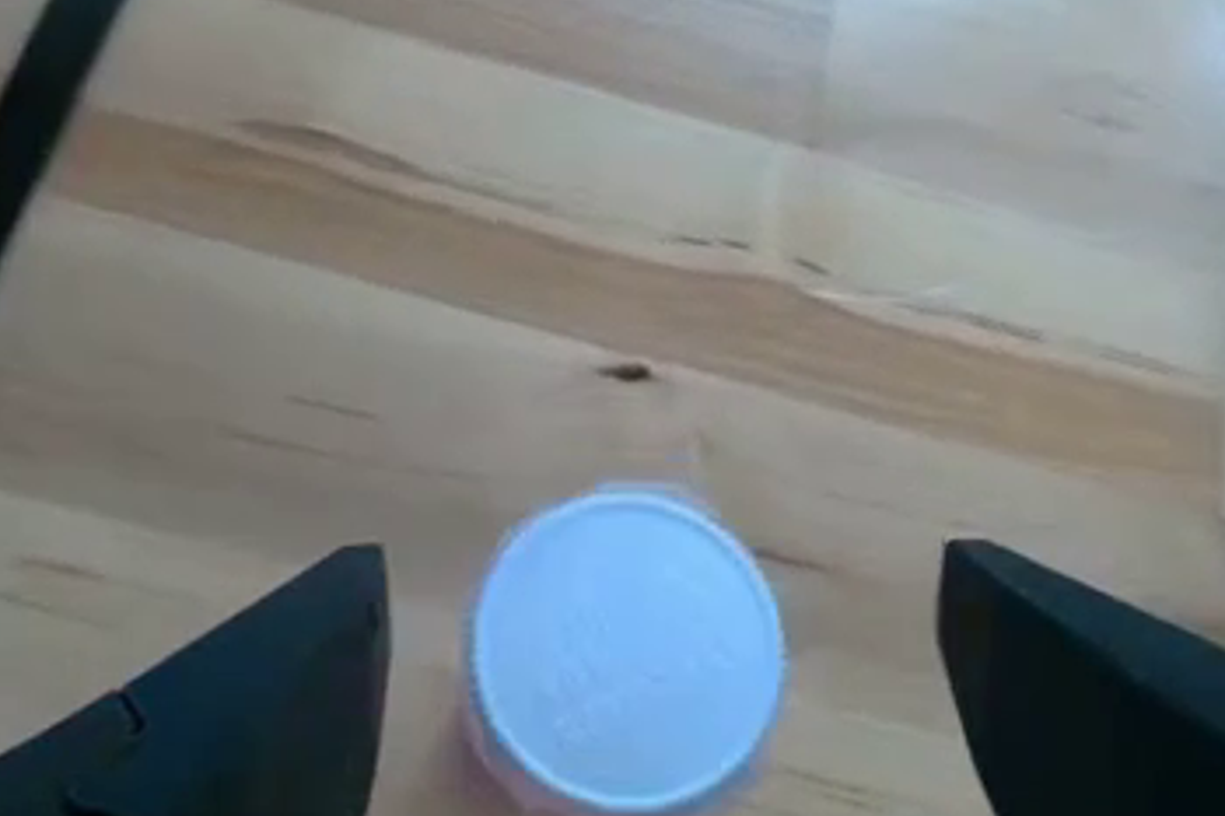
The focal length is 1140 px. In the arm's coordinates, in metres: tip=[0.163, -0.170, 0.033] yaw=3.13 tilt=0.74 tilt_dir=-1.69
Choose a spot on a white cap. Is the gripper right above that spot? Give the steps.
White cap: at (624, 660)
Going straight down, the gripper lands at: (678, 588)
Gap right in the picture ≈ -0.007 m
Gap up in the picture ≈ -0.009 m
Picture right, in the arm's axes = (cos(yaw), sin(yaw)) = (cos(3.13), sin(3.13)) = (-1.000, 0.012)
Picture up, in the arm's axes = (-sin(yaw), cos(yaw)) = (-0.012, -1.000)
Move = gap right × picture right + gap up × picture up = -0.007 × (-1.000, 0.012) + (-0.009) × (-0.012, -1.000) = (0.007, 0.009) m
Goal = tip + move = (0.163, -0.170) + (0.007, 0.009) = (0.170, -0.161) m
Length of the move = √(0.007² + 0.009²) = 0.011 m
Lined up (within 0.02 m)? 0.011 < 0.02, so yes
